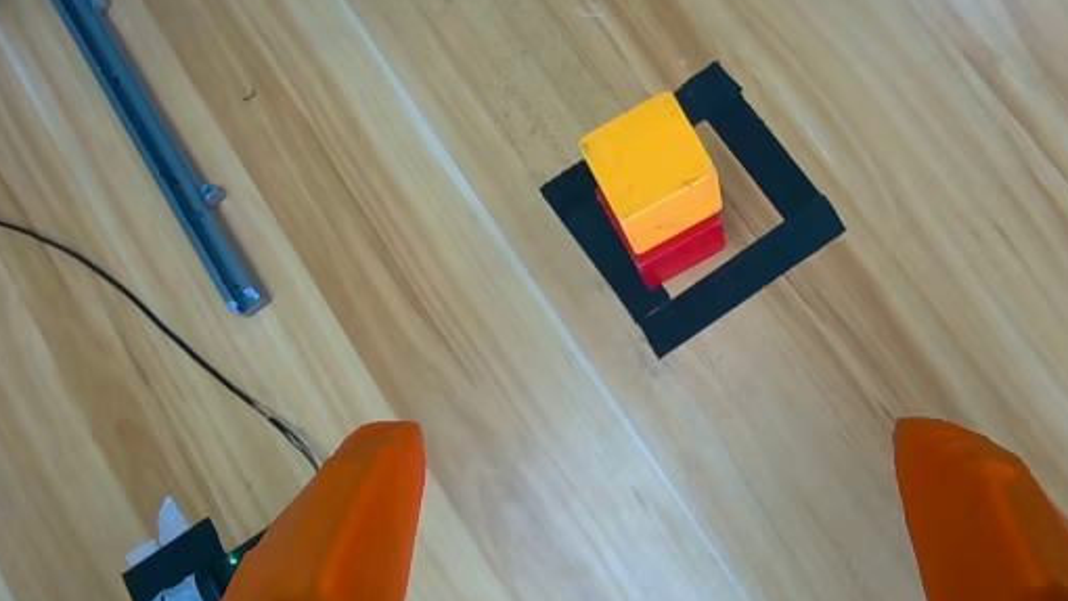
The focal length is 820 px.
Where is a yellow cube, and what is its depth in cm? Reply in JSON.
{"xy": [654, 170], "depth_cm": 30.2}
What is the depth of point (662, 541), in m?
0.368
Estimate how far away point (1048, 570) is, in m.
0.102
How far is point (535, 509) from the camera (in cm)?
37.8
